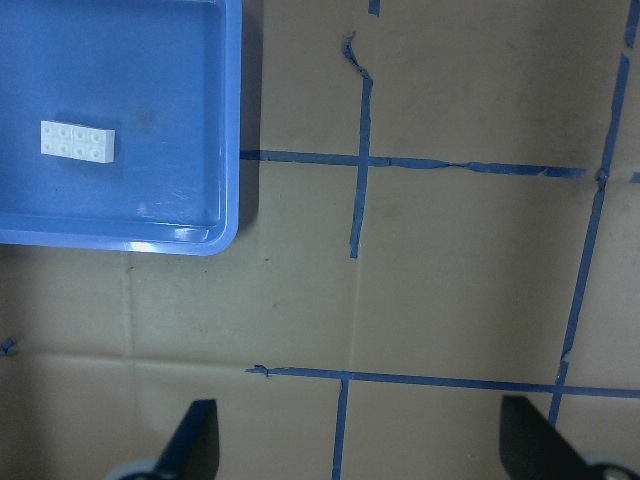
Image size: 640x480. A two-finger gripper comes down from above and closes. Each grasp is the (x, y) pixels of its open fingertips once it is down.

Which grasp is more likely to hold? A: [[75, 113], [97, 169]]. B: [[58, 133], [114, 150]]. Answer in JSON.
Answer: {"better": "A", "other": "finger_hits_object"}

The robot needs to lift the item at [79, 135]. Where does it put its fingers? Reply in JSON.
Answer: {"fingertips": [[81, 167], [82, 113]]}

